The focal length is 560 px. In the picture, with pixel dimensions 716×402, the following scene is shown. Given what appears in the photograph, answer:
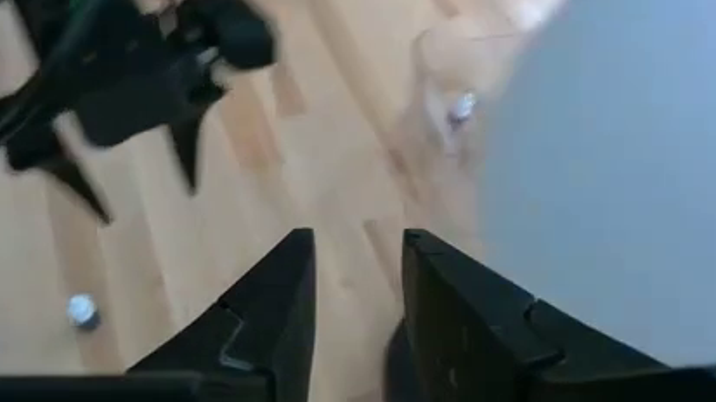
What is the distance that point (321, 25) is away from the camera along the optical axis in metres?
0.62

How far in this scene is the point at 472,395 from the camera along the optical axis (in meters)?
0.08

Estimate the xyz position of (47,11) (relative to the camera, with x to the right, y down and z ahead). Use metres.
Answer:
(-0.139, -0.085, 0.238)

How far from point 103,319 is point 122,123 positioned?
0.836 feet

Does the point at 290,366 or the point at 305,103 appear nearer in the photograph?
the point at 290,366

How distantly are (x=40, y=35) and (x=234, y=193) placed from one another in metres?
0.28

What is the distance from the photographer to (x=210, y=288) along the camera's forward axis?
1.525 feet

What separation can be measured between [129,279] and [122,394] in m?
0.46

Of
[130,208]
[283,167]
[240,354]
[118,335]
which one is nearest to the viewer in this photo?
[240,354]

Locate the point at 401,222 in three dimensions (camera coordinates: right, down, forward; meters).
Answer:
(0.038, 0.019, 0.520)

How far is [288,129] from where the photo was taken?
1.806 feet

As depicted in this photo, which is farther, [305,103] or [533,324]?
[305,103]

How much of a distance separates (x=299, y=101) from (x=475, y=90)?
0.19m

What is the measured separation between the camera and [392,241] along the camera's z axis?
1.671 feet

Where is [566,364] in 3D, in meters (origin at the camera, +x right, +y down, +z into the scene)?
(0.022, 0.018, 0.064)

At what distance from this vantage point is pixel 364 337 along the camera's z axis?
46.6 centimetres

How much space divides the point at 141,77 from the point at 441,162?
0.37 meters

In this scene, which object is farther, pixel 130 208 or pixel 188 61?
pixel 130 208

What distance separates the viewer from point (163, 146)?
0.52 meters

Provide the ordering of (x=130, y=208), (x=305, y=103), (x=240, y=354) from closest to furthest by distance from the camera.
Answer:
1. (x=240, y=354)
2. (x=130, y=208)
3. (x=305, y=103)

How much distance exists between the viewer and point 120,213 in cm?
48.3

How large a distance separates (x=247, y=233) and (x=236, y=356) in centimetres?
44.0

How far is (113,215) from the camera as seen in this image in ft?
1.58
